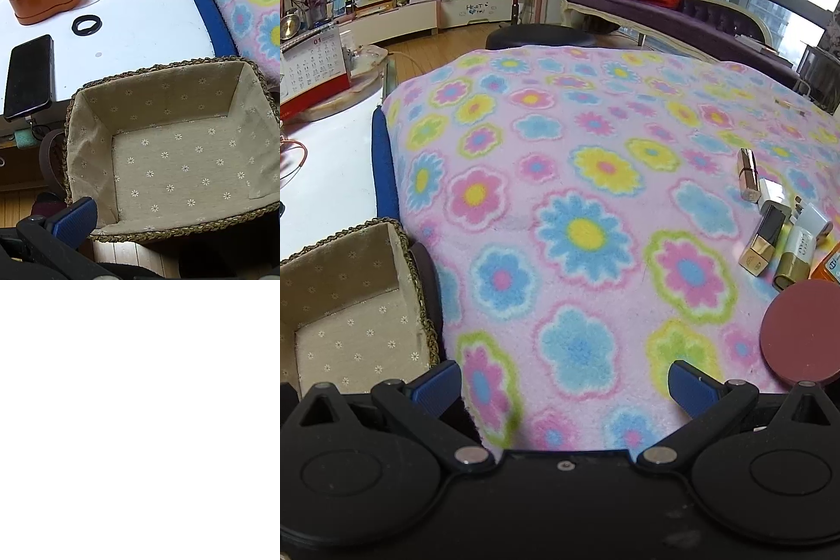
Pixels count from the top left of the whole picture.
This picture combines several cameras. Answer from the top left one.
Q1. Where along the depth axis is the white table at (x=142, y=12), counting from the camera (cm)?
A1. ~44.9 cm

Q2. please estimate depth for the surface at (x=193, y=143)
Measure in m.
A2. ~0.376 m

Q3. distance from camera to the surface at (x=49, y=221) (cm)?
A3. ~10.4 cm

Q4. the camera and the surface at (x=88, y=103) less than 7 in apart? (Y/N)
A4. N

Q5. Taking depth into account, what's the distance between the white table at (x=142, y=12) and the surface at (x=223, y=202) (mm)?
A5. ~332 mm

